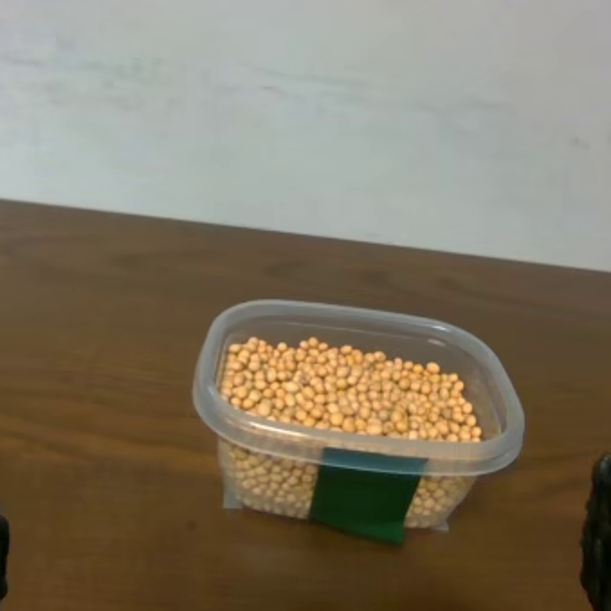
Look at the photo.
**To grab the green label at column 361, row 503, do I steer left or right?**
right

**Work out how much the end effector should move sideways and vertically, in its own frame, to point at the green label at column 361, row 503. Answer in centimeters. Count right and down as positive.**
[3.7, 12.4]

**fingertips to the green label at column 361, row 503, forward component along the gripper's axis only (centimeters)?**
14.7

